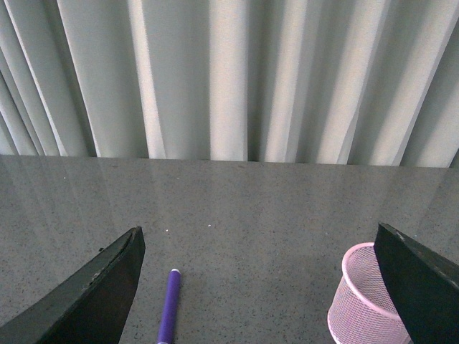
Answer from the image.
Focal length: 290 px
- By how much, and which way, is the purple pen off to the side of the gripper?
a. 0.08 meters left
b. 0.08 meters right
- a
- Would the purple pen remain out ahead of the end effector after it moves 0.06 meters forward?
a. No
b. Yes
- b
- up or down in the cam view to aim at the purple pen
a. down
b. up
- a
